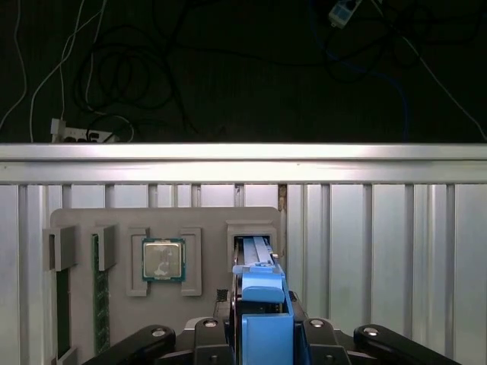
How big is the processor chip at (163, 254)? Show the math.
Real size ≈ 3.6 cm
Opposite edges: (163, 239), (163, 280)
Size in the image = 280 - 239 = 41 px
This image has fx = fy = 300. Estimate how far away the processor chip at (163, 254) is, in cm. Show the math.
Depth = focal length × real size / size in the image = 300 × 3.6 / 41 = 26.3 cm
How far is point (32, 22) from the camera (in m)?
1.102
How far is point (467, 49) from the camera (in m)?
1.116
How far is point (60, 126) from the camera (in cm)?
107.6
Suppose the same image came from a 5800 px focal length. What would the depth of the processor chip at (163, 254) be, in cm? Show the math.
Depth = focal length × real size / size in the image = 5800 × 3.6 / 41 = 509.3 cm
